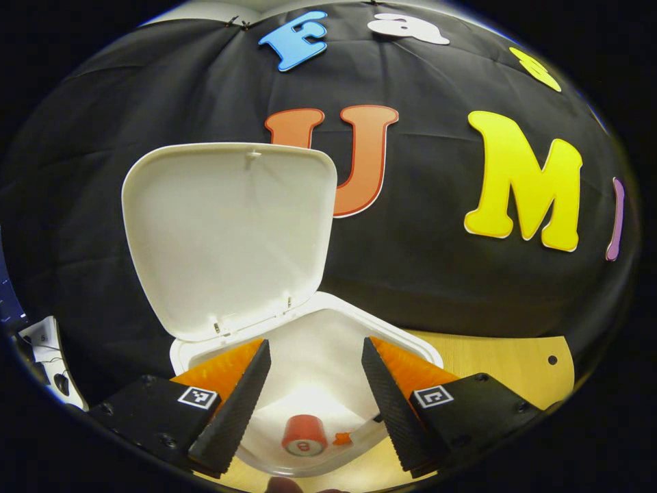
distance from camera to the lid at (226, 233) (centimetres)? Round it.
Approx. 17 centimetres
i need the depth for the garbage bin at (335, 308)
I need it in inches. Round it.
Approx. 9 inches
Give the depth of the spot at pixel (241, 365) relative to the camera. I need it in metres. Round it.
Approx. 0.10 metres
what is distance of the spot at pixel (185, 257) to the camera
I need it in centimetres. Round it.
Approx. 14 centimetres
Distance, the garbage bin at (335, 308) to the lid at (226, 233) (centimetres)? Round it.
Approx. 15 centimetres
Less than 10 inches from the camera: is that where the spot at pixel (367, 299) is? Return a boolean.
False
